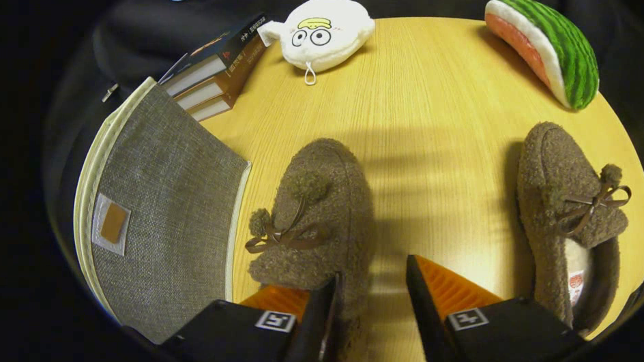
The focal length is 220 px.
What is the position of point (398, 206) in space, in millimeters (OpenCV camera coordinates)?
(68, 28, 193)

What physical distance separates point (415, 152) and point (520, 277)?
0.176 m

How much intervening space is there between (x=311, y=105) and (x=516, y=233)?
309 millimetres

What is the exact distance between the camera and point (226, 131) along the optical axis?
357mm

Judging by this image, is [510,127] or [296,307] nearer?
[296,307]

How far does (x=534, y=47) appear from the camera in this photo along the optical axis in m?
0.138

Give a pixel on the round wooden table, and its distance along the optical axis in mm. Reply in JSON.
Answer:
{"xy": [436, 121], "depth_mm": 221}

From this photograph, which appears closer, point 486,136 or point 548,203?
point 548,203

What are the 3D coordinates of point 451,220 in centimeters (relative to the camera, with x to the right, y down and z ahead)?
(11.0, 4.1, 16.7)

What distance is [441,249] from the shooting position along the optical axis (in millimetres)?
159

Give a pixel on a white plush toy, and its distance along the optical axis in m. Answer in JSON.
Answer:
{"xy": [323, 36], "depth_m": 0.267}

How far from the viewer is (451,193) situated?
0.178m

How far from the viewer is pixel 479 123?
7.82 inches

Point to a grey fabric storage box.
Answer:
[163,217]

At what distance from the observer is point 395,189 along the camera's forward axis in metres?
0.202

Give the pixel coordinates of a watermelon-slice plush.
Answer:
[545, 50]

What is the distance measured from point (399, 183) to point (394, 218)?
4.0cm

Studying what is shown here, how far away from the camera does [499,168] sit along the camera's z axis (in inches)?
6.60

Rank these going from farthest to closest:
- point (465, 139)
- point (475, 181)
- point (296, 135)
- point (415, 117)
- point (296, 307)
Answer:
point (296, 135)
point (415, 117)
point (465, 139)
point (475, 181)
point (296, 307)

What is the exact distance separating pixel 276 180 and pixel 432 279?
205 mm

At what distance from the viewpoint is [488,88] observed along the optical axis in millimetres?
215
